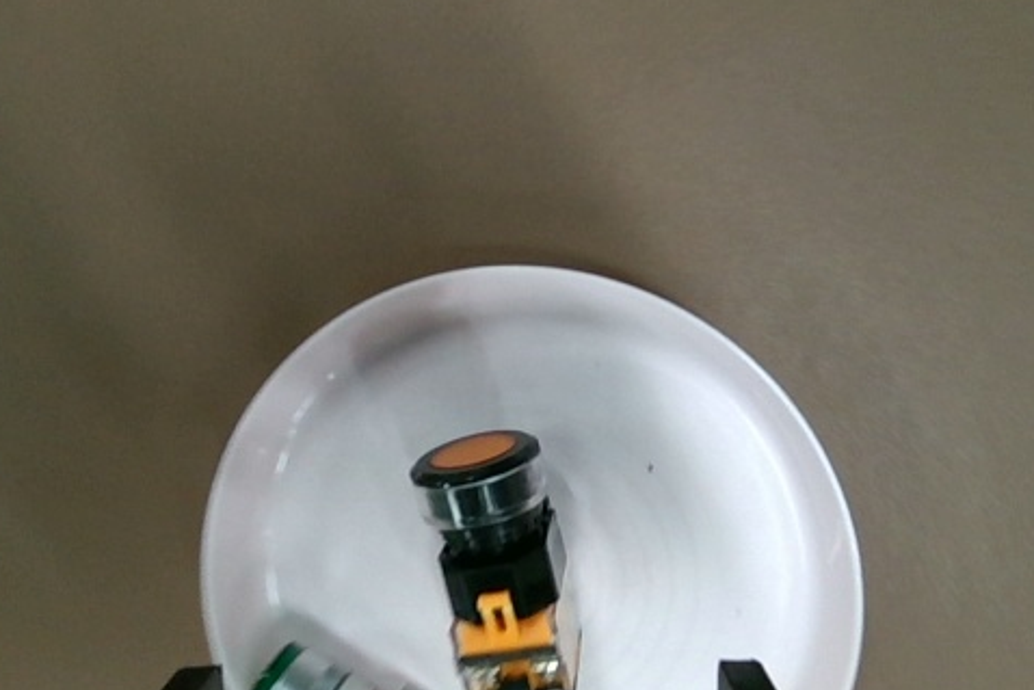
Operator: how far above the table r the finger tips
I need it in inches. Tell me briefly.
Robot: The fingertips are 3.3 in off the table.
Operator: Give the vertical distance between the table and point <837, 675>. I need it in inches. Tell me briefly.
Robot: Relative to the table, the height of point <837, 675> is 0.6 in.
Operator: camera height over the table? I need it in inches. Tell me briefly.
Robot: The camera is 9.4 in above the table.
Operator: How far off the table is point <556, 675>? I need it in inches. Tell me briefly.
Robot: Measured up from the table, point <556, 675> is at 1.3 in.
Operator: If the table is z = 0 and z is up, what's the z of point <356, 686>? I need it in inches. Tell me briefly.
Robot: Measured up from the table, point <356, 686> is at 0.7 in.
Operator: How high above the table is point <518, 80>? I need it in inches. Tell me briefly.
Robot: Measured up from the table, point <518, 80> is at 0.0 in.
